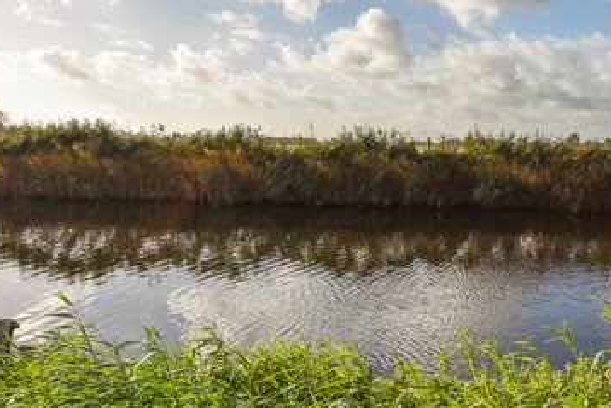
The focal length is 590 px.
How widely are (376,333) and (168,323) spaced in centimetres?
257

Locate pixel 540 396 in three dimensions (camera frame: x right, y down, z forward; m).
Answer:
(1.59, 1.30, 3.93)

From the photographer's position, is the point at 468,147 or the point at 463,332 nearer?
the point at 463,332

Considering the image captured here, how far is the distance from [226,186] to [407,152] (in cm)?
580

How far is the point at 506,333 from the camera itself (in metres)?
6.60

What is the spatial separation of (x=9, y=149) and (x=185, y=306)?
16214 millimetres

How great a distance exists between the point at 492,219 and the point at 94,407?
13.7 metres

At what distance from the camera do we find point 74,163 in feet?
67.9

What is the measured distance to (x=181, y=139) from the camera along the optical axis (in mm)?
21769

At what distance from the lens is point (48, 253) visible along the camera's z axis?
12.0 metres

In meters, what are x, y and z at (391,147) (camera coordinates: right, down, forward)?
(2.90, -1.88, 19.21)

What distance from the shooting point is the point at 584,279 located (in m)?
9.00

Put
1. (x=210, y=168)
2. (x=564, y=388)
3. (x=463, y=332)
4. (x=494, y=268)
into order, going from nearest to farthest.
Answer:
(x=564, y=388) → (x=463, y=332) → (x=494, y=268) → (x=210, y=168)

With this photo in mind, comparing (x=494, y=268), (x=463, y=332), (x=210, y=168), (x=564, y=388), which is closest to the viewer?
(x=564, y=388)

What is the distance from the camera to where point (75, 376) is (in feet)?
12.9

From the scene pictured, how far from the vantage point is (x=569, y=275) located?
9.23 metres

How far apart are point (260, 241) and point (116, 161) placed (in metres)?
9.57

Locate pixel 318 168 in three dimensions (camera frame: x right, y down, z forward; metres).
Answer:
(0.47, -1.17, 18.69)

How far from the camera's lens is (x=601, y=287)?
848 centimetres

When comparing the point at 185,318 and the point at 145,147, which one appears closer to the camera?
the point at 185,318

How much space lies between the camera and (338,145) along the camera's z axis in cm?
1944

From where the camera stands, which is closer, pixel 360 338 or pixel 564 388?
pixel 564 388

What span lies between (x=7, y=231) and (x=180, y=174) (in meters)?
5.70
